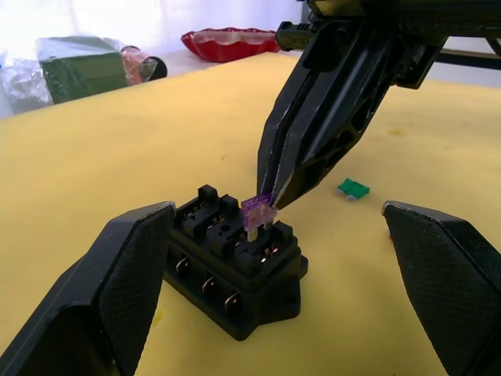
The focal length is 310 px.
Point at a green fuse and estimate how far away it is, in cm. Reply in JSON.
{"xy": [354, 189], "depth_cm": 21.4}
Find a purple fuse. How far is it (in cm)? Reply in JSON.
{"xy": [259, 213], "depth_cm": 12.3}
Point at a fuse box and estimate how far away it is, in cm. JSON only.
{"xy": [232, 265], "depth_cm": 12.6}
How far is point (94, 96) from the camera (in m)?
0.44
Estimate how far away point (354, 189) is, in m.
0.21
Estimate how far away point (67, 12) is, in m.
0.67
